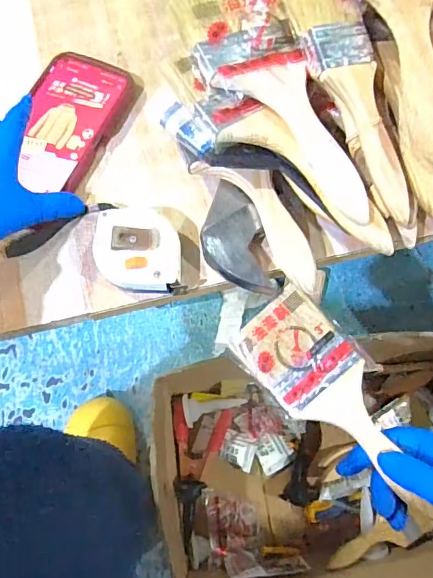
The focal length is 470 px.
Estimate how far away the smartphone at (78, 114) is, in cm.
40.0
